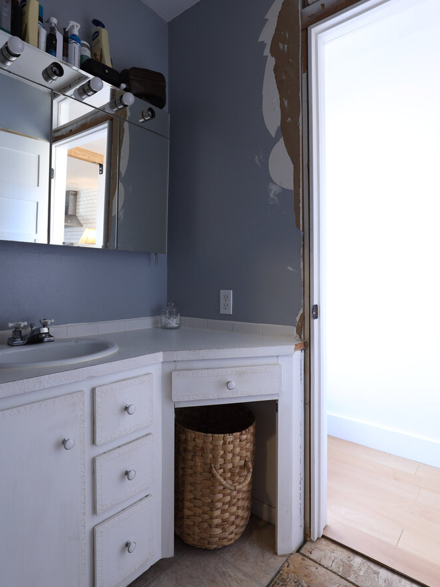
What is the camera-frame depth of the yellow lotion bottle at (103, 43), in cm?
168.8
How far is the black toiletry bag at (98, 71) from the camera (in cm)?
164.0
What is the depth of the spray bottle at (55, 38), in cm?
148.6
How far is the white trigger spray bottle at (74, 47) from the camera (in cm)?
155.2
